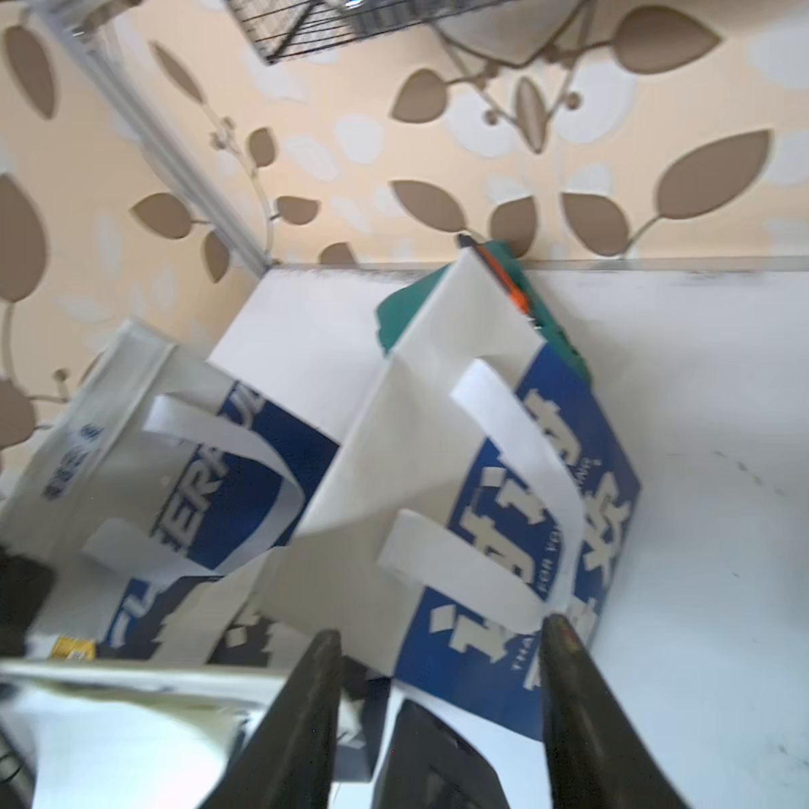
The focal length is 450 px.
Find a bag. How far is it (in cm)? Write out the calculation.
Pixel: (437, 551)
Edge pixels: (392, 674), (553, 349)
Size in the image = sqrt((553 - 392)^2 + (674 - 349)^2) = 363 px
Physical size: about 18.6 cm
Distance = focal length * physical size / size in the image = 450 * 18.6 / 363 = 23.1 cm
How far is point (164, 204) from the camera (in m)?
0.752
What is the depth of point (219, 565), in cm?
34.7
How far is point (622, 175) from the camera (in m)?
0.487
